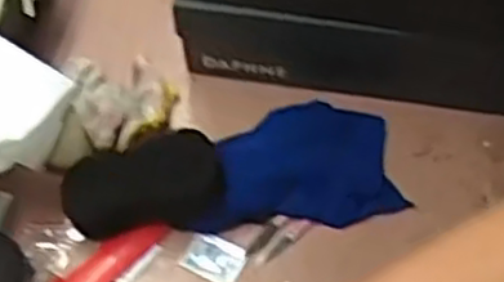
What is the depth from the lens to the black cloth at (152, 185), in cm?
70.6
